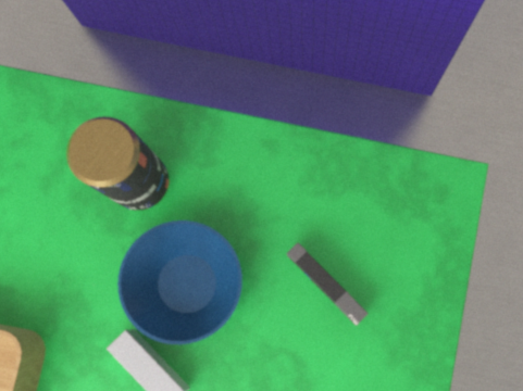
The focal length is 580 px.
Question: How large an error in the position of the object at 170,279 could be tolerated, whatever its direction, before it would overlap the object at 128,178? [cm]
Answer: 3.0

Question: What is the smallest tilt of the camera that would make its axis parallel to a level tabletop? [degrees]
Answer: 77

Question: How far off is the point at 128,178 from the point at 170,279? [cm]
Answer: 13.9

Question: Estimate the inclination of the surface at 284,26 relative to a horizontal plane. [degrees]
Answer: 90

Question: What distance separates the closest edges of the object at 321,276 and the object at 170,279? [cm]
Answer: 5.0

